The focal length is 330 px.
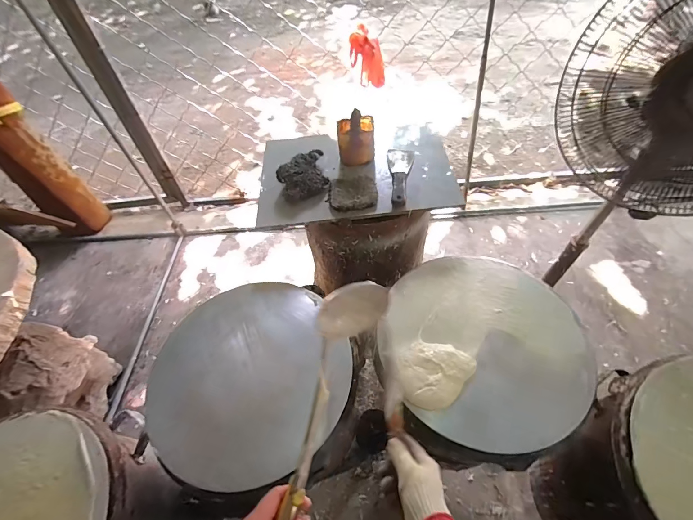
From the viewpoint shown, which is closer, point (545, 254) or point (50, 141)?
point (545, 254)

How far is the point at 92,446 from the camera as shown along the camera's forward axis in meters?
0.580

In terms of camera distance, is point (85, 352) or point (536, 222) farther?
point (536, 222)

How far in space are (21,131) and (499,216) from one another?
270.2cm

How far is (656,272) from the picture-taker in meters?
1.632

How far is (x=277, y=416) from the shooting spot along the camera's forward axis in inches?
23.18

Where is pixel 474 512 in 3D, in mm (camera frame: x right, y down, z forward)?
(432, 853, 1112)

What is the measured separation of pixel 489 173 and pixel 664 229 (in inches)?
38.16

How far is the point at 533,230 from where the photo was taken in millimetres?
1779

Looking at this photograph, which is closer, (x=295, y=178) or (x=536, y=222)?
(x=295, y=178)

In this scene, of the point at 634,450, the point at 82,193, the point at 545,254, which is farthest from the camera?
the point at 82,193

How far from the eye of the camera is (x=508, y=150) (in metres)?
2.389

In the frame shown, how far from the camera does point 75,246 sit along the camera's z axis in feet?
6.823

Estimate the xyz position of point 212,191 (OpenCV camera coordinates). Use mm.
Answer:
(-957, -490, 2353)

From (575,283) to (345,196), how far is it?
1.430m

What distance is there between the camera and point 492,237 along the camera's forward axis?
1818mm

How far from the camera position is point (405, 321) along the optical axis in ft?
2.193

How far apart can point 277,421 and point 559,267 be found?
42.49 inches

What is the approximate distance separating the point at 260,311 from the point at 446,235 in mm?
1379

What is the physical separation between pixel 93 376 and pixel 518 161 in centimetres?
276.8

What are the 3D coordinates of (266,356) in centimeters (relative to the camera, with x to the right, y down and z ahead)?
(-15.9, 19.0, 65.3)

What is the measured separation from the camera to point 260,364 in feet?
2.108

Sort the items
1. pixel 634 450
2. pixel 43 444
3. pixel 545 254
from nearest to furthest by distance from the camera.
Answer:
pixel 634 450 < pixel 43 444 < pixel 545 254
